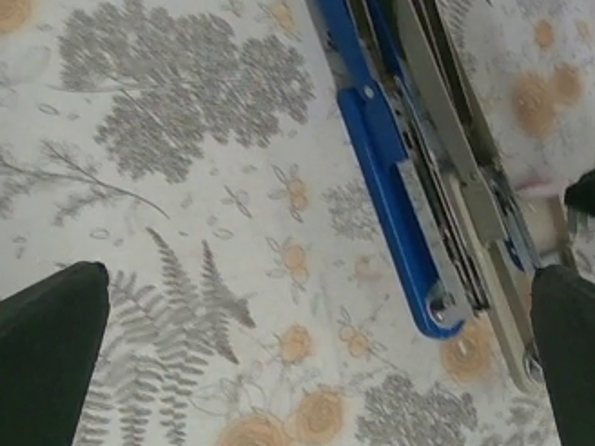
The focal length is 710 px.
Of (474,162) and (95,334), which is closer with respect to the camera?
(95,334)

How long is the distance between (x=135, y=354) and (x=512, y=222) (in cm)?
22.6

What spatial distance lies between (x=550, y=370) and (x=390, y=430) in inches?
10.46

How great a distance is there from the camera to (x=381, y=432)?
385 millimetres

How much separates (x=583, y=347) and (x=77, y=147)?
0.833ft

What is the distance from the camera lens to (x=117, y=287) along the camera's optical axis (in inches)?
12.68

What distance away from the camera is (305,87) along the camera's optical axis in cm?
38.0

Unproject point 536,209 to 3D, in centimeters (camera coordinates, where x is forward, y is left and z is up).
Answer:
(45.9, -15.8, 0.9)

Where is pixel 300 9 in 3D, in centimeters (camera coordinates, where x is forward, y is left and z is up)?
(38.2, -0.2, 11.7)

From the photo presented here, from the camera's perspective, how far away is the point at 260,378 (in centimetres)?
35.3

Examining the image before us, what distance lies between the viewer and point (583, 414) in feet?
0.390

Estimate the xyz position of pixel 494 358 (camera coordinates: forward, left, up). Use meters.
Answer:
(0.431, -0.121, -0.082)

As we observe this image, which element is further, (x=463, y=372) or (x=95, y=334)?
(x=463, y=372)

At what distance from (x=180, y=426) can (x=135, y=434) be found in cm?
2.1

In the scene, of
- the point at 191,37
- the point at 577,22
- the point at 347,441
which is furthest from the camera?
the point at 577,22

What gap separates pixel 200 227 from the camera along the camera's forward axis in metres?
0.344

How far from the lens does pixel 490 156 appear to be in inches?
16.15

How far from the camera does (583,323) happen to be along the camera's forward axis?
0.387 feet

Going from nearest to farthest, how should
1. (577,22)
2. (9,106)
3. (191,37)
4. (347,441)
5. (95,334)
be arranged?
(95,334), (9,106), (191,37), (347,441), (577,22)

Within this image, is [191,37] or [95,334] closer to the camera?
[95,334]

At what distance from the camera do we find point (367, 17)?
37.3cm

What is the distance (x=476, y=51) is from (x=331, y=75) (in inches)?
4.58

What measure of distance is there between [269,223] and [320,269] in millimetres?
38
